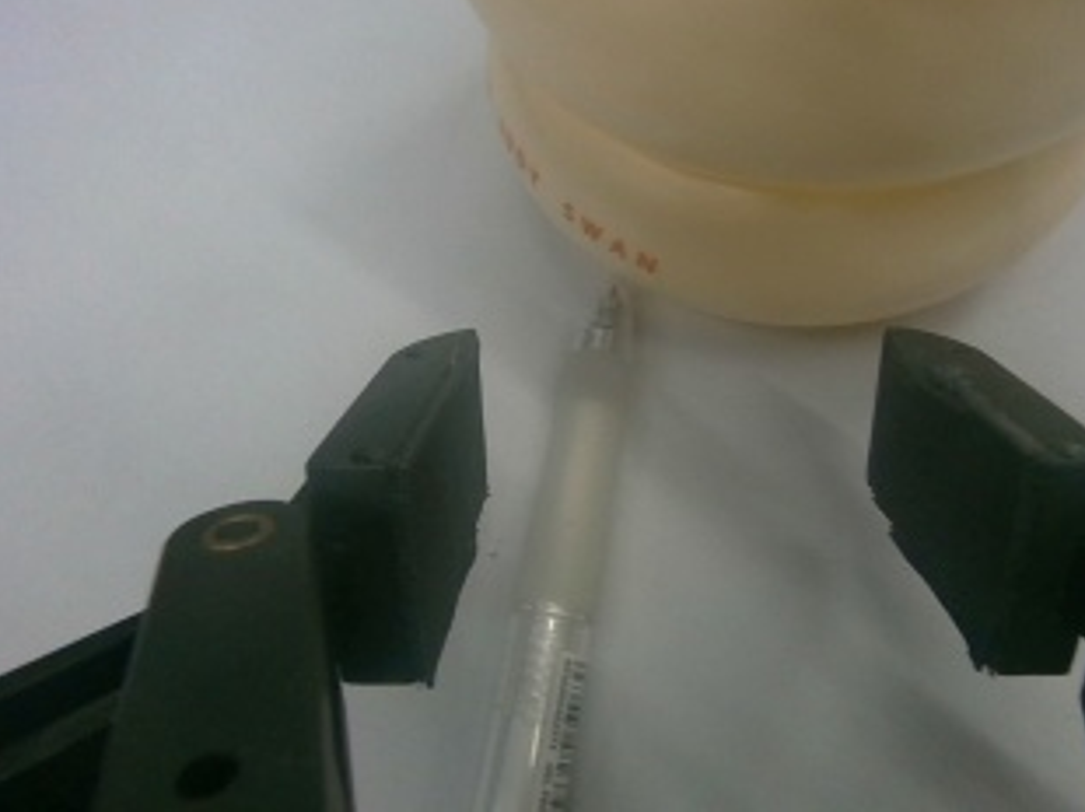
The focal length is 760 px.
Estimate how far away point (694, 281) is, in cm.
11.0
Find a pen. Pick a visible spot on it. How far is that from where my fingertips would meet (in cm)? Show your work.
Where the fingertips would meet: at (684, 449), depth ≈ 11.2 cm
Pen: at (540, 698), depth ≈ 9.8 cm
Forward = object depth - fingertip depth = 9.8 - 11.2 = -1.4 cm
Right of the fingertips ≈ -2.0 cm
Down from the fingertips ≈ 3.1 cm
Distance = √(forward² + right² + down²) = √((-1.4)² + (-2.0)² + 3.1²) = 3.9 cm
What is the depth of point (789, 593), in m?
0.110
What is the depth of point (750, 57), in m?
0.074
